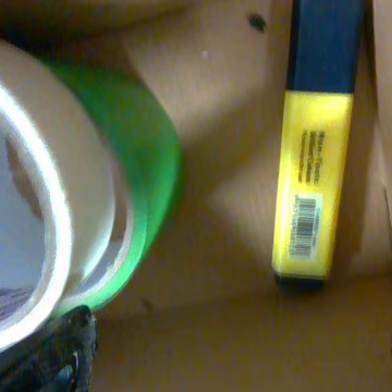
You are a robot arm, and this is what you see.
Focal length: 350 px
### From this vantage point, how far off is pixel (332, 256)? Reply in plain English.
Along the camera's viewing axis, pixel (332, 256) is 15.7 cm out.

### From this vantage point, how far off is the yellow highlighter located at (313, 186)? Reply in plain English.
Along the camera's viewing axis, the yellow highlighter located at (313, 186) is 13.6 cm out.

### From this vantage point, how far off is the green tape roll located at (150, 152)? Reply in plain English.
Along the camera's viewing axis, the green tape roll located at (150, 152) is 12.6 cm out.

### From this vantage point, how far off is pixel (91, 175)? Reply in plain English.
Along the camera's viewing axis, pixel (91, 175) is 9.7 cm out.

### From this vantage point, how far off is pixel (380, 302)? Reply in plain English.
Along the camera's viewing axis, pixel (380, 302) is 13.8 cm out.

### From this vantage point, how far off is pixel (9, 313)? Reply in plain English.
Along the camera's viewing axis, pixel (9, 313) is 11.5 cm out.

